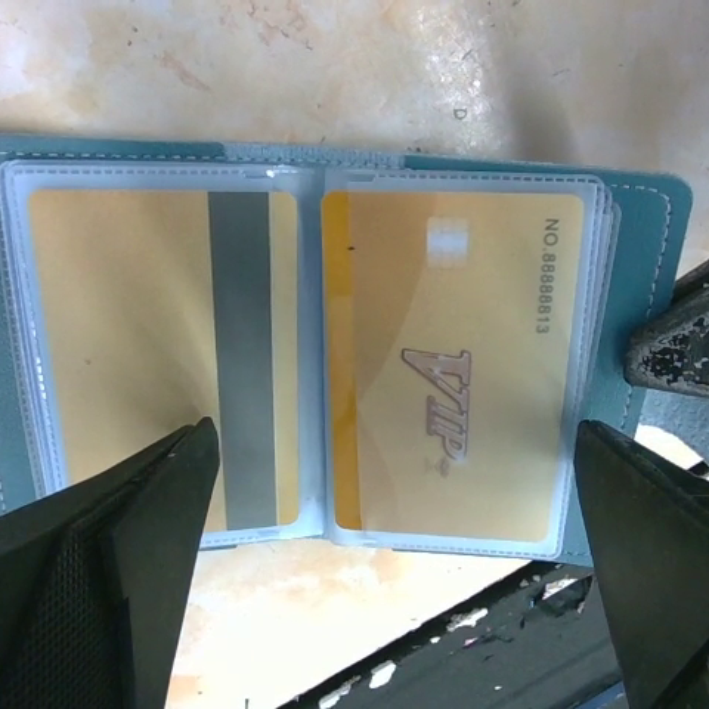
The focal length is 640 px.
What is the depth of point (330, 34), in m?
0.142
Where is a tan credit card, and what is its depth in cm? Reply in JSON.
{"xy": [452, 269], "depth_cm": 13.5}
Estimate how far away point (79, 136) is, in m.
0.135
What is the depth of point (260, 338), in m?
0.147
